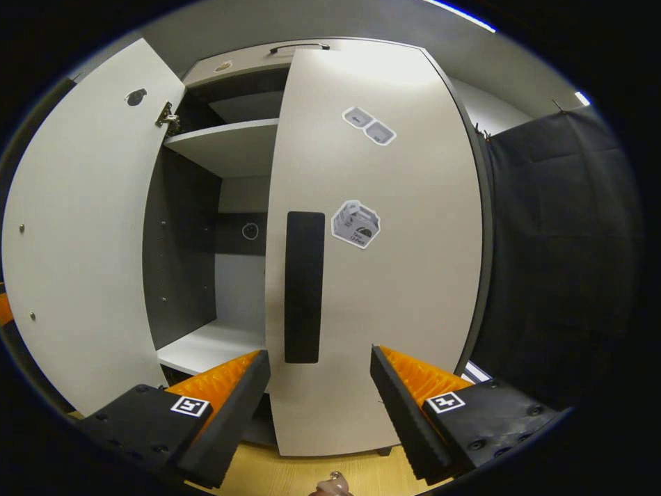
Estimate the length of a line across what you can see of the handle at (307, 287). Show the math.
Physical size ≈ 3.0 cm
Edge pixels: (285, 286), (321, 288)
Size in pixels = √((321 − 285)² + (288 − 286)²) = 36 px
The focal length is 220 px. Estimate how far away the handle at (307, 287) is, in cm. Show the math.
Depth = focal length × physical size / size in pixels = 220 × 3.0 / 36 = 18.3 cm
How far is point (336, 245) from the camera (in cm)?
20.9
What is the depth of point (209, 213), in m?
0.513
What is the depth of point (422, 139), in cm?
20.6
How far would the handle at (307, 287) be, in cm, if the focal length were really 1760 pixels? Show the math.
Depth = focal length × physical size / size in pixels = 1760 × 3.0 / 36 = 146.7 cm
